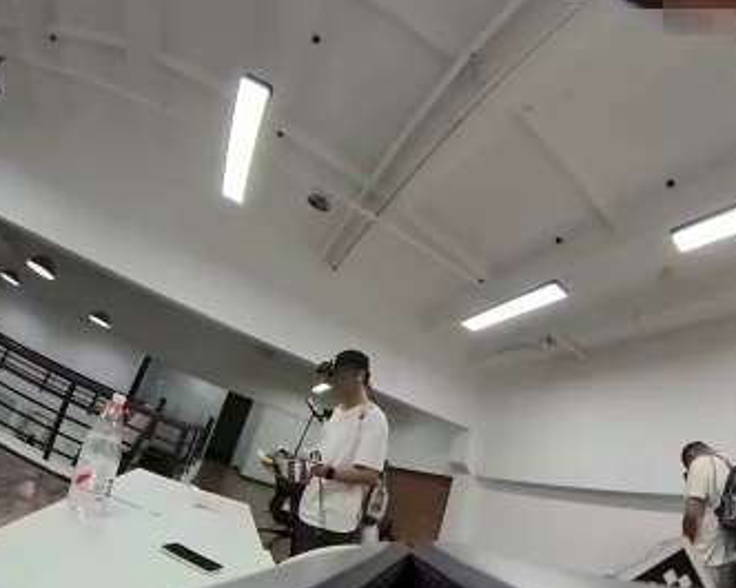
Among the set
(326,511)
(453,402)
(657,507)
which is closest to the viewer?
(326,511)

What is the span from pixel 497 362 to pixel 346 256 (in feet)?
8.121

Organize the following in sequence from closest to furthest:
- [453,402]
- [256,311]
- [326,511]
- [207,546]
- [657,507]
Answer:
[207,546], [326,511], [657,507], [256,311], [453,402]

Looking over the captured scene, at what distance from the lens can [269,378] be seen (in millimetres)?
5194

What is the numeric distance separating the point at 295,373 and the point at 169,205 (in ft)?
10.091

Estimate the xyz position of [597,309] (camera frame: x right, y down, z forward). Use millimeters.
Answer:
(2331, 71, 2975)

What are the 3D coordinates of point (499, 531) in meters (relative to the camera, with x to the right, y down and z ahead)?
(1.507, 2.703, 3.010)

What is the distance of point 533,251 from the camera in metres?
3.003

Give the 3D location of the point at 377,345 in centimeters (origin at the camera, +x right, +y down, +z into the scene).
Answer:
(12.3, 62.8, 412.9)

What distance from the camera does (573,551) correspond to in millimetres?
2183

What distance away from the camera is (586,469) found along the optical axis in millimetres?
2541

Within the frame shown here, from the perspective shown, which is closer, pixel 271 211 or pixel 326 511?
pixel 326 511

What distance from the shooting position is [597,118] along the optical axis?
1.851 m

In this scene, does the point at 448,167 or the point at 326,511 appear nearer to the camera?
the point at 326,511

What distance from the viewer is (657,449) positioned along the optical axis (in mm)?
2050

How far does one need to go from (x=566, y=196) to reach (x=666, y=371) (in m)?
1.888

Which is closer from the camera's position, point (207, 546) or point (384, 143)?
point (207, 546)

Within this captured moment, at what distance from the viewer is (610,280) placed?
263.2 cm

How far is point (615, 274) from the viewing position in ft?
8.365

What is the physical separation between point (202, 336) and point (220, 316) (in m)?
2.943

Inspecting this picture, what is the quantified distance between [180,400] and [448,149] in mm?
5996

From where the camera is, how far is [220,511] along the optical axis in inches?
43.40

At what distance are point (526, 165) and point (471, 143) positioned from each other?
48.7 cm
